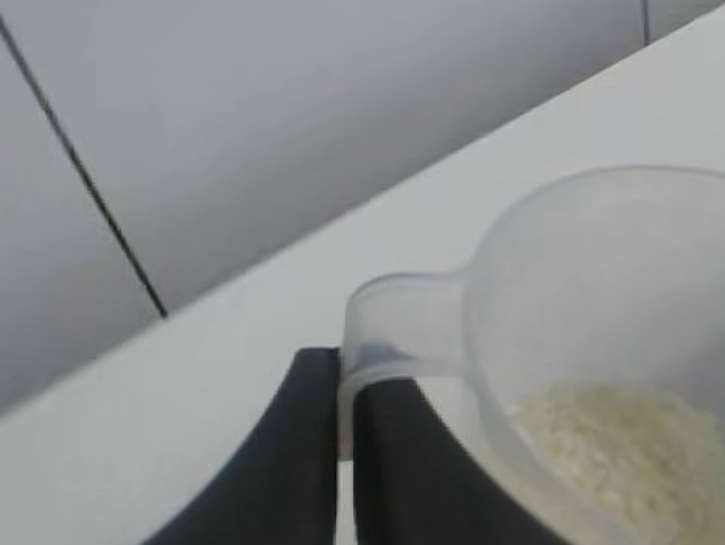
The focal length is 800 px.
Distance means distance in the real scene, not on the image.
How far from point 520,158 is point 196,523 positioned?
0.337 m

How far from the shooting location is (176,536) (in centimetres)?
7.4

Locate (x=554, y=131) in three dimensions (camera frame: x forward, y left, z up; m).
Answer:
(0.401, -0.096, 0.071)

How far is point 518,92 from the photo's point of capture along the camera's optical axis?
519 mm

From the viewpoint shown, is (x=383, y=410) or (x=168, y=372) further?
(x=168, y=372)

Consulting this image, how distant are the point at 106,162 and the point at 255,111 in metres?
0.085

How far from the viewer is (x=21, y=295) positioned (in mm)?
438

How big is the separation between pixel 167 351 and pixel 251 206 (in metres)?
0.144

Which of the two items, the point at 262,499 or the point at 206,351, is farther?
the point at 206,351

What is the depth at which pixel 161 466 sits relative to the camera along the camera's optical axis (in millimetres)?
308

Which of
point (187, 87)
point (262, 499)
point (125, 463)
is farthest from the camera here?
point (187, 87)

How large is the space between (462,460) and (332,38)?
0.382 metres

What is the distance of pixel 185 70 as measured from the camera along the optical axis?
1.359ft

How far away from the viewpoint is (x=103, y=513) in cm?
30.0

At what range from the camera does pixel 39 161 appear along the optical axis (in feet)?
1.331

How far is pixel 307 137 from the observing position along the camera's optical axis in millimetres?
467

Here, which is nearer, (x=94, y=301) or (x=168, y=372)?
(x=168, y=372)

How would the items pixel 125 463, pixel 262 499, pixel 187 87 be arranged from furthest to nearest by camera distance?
pixel 187 87, pixel 125 463, pixel 262 499

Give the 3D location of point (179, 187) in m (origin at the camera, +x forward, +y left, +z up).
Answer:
(0.449, 0.103, 0.048)

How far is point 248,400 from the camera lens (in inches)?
12.57

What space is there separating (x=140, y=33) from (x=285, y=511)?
0.361 metres

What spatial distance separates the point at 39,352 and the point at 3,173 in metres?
0.112

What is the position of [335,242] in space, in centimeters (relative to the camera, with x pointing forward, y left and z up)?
(37.8, 1.3, 1.4)
